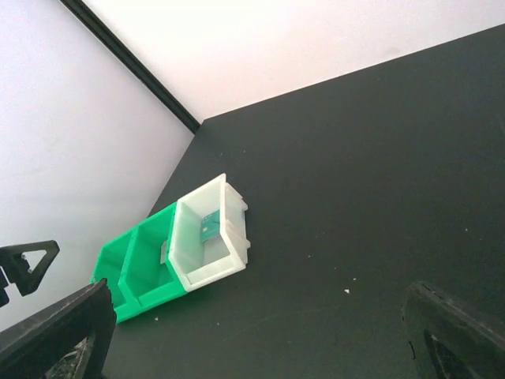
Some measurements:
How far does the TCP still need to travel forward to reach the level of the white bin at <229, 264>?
12.4 in.
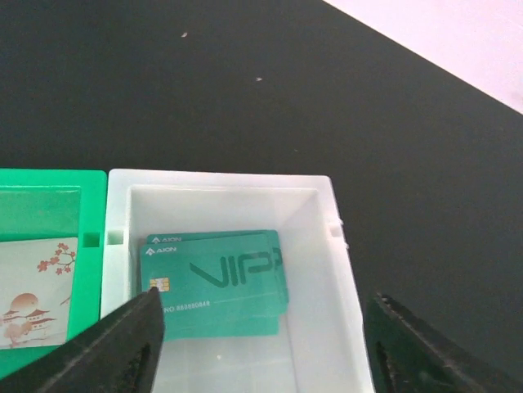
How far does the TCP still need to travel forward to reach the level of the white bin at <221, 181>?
3.3 in.
